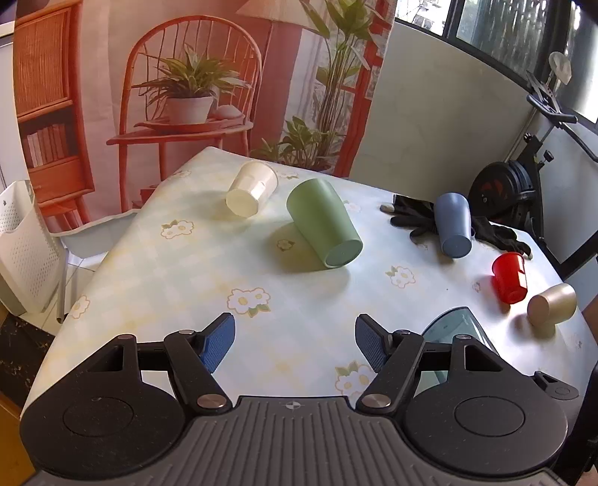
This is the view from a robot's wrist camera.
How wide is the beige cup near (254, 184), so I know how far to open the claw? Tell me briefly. Somewhere near 5.2 cm.
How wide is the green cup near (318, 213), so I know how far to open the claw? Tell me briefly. Somewhere near 6.0 cm.
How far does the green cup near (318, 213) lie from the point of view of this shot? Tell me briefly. Approximately 32.0 cm.
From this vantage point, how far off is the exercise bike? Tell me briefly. Somewhere near 101.0 cm.
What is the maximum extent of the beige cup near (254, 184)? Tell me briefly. Probably 8.1 cm.
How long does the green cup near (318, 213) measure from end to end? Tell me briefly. I make the green cup near (318, 213) about 11.3 cm.
